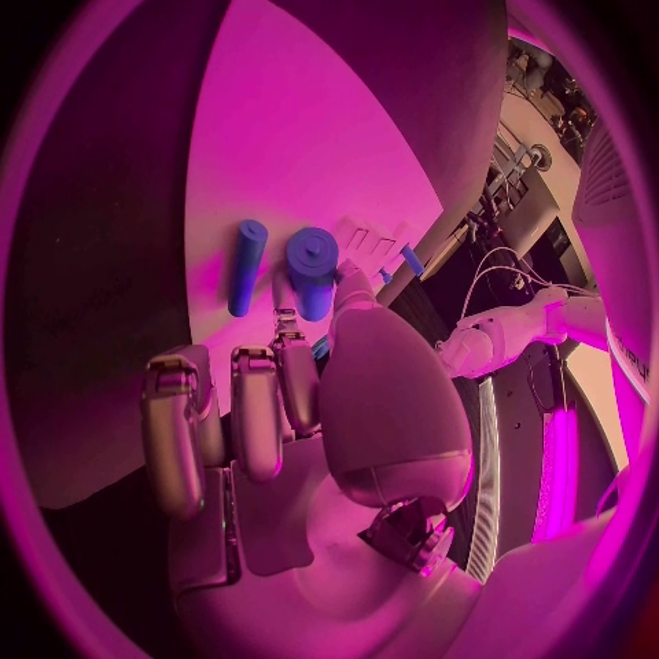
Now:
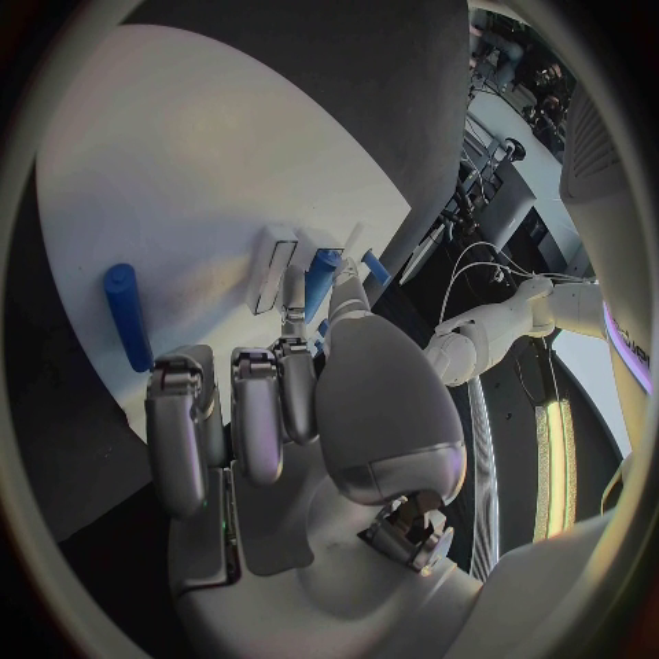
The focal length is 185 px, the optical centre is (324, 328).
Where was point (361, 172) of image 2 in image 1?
[413, 180]
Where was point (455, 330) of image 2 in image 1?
[475, 326]
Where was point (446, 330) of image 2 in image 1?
[467, 325]
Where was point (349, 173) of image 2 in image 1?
[405, 180]
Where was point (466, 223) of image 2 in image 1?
[490, 226]
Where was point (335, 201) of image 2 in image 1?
[392, 201]
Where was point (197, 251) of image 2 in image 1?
[299, 225]
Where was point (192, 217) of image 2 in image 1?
[305, 198]
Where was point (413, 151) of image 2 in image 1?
[452, 163]
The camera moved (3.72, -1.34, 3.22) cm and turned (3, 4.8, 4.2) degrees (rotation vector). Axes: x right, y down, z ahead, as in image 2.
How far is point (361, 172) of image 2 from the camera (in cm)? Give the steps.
Match in image 1: (413, 180)
Lens distortion: too large to triangulate
Depth by eye ≈ 13.3 cm
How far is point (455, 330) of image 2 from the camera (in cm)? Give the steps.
Match in image 1: (475, 326)
Lens distortion: too large to triangulate
Depth by eye ≈ 34.2 cm
